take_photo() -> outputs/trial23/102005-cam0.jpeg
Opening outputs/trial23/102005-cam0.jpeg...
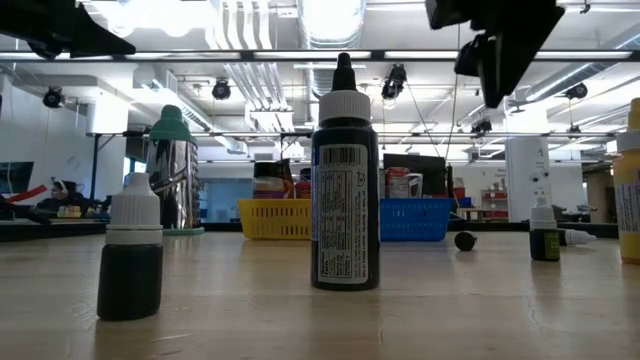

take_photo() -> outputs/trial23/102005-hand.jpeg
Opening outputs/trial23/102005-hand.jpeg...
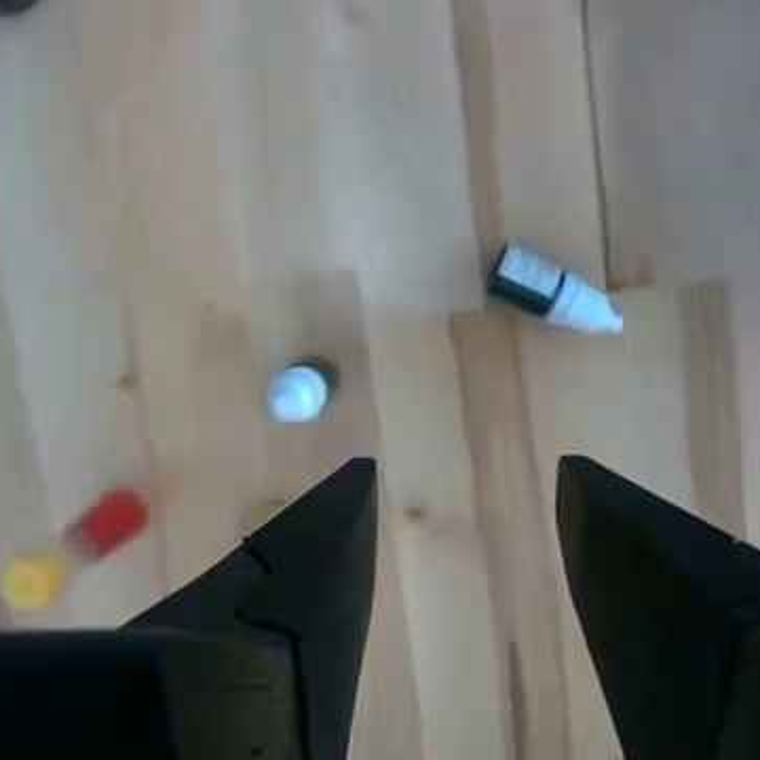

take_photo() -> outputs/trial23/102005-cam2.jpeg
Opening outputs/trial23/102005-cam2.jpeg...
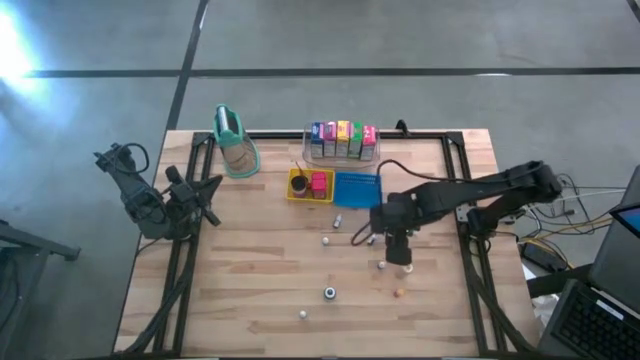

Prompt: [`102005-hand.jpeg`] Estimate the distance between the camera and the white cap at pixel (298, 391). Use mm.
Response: Approx. 216 mm.

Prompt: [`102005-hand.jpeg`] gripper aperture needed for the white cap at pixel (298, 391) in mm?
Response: Approx. 18 mm.

